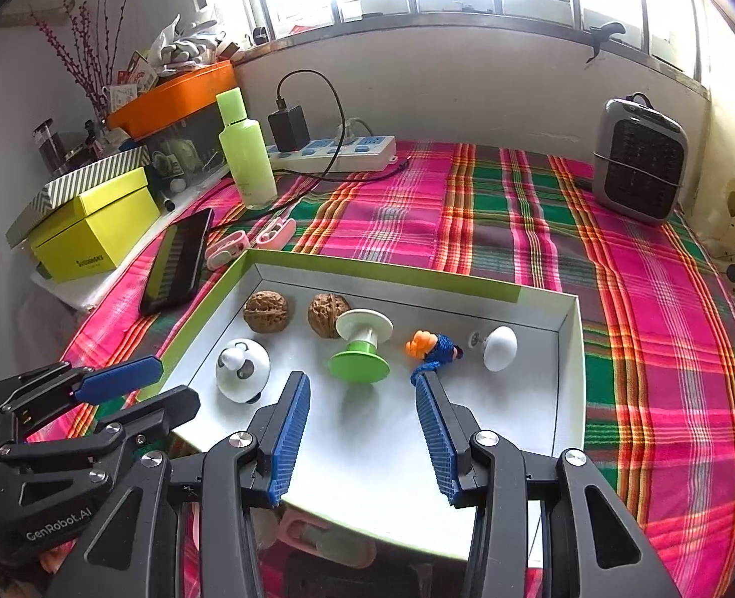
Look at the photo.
Using depth, how far is the surface at <268, 204> from the surface at <572, 338>? Round it. Reply in plain English.
Answer: It comes to 34 cm.
Compute the depth of the surface at <201, 62> in camera coordinates. Round it. Reply in plain English.
Answer: I'd say 35 cm.
What's the spatial distance between the surface at <256, 372> and the surface at <201, 62>? Round it. Reply in plain English.
Answer: Just about 53 cm.
Camera-to-surface at <268, 204> range? Round it. Reply in plain English.
Answer: About 35 cm.
